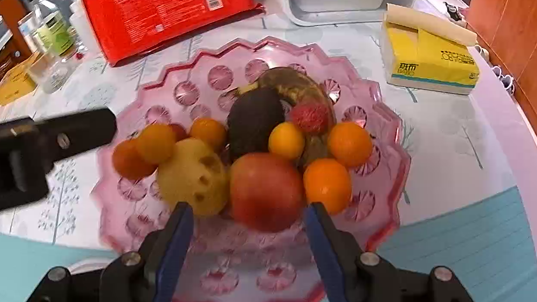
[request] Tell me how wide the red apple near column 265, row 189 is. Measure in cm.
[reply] 5.8 cm
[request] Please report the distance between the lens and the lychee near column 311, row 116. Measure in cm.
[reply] 21.2 cm
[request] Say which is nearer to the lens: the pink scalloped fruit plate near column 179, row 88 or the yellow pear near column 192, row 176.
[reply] the yellow pear
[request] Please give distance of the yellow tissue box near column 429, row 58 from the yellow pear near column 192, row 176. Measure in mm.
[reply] 302 mm
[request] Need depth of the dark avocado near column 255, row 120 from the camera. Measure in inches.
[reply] 9.6 in
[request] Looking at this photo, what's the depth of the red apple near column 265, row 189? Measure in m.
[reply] 0.190 m
